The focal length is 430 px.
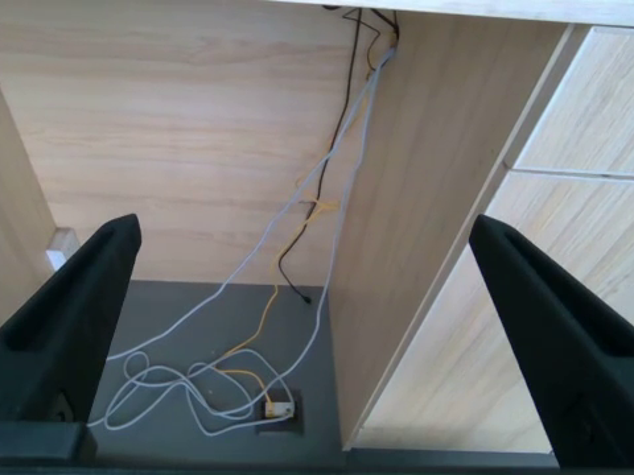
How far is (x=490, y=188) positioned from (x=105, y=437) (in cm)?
95.7

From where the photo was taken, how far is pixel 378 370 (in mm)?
763

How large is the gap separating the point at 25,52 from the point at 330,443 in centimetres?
100.3

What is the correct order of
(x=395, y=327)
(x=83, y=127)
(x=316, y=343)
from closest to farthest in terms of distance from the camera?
(x=395, y=327), (x=83, y=127), (x=316, y=343)

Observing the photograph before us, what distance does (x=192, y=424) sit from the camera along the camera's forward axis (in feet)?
3.21

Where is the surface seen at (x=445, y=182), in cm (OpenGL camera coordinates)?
(15.2, 6.4, -54.8)

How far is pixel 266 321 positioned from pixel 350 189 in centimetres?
41.8

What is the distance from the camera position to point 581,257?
1.641 ft

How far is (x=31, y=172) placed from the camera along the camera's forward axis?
0.92 meters

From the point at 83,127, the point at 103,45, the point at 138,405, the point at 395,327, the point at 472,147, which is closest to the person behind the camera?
the point at 472,147

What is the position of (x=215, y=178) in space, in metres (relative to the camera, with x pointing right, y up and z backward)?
(-0.227, 0.130, -0.983)

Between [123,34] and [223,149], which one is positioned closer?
[123,34]

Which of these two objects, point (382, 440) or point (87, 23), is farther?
point (382, 440)

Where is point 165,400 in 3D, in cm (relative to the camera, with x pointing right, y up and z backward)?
(-35.3, -38.2, -100.1)

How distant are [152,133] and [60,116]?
183 millimetres

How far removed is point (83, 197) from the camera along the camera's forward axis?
99.6 cm

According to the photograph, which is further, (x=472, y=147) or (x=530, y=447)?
(x=530, y=447)

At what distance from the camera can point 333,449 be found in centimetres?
99.0

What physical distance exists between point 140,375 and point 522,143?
37.66 inches

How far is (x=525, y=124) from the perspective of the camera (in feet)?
1.32

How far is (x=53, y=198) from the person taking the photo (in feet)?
3.26

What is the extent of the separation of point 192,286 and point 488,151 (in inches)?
36.55

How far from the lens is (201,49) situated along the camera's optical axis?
0.79 meters
